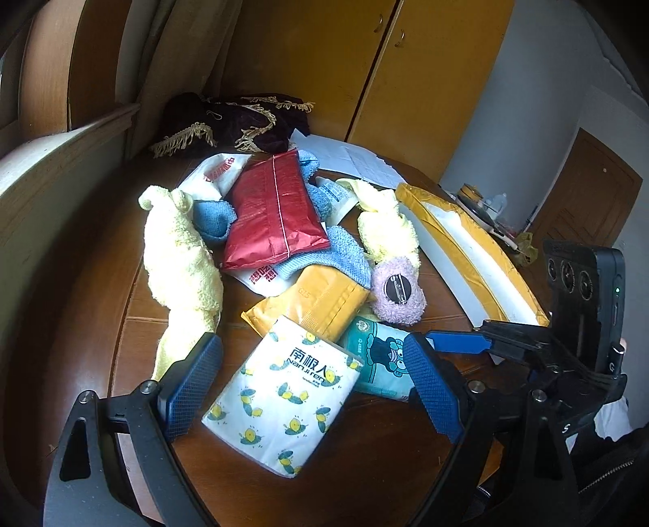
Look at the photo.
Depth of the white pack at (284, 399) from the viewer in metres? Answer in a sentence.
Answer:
By my estimate, the white pack at (284, 399) is 0.102 m from the camera.
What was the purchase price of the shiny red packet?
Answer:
The price of the red packet cannot be determined from the photo.
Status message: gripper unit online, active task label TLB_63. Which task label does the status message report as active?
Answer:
TLB_63
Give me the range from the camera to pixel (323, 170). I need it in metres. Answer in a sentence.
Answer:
Looking through the camera, pixel (323, 170) is about 0.439 m away.
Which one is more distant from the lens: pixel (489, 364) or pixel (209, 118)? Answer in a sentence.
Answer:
Between pixel (489, 364) and pixel (209, 118), the object deeper in the scene is pixel (209, 118).
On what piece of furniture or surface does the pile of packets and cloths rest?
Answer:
The pile rests on a brown wooden table.
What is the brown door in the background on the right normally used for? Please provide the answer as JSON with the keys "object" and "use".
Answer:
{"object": "door", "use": "closing off or giving access to a room"}
